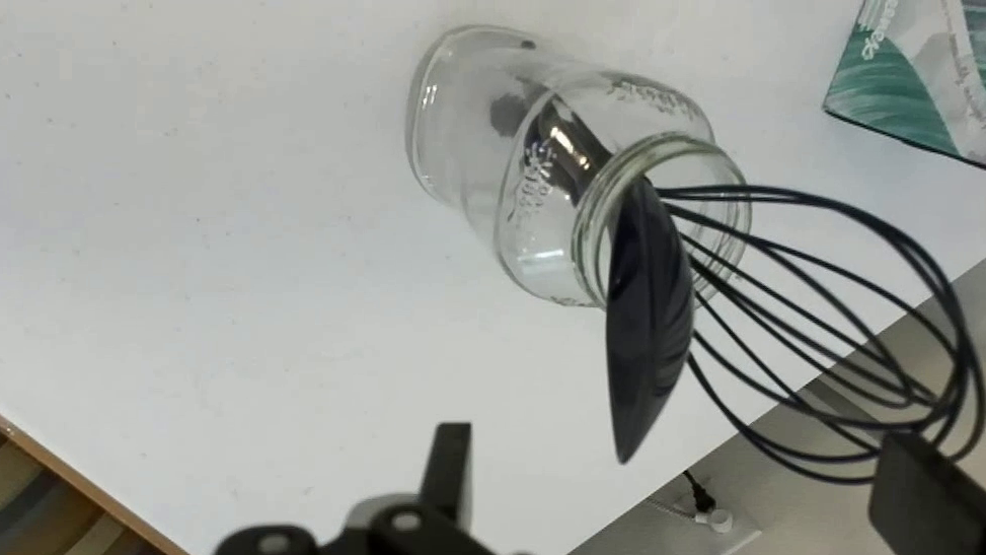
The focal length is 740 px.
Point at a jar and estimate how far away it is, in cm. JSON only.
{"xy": [539, 130], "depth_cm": 25.0}
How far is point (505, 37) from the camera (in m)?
0.36
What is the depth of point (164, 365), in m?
0.37
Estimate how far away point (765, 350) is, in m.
0.56
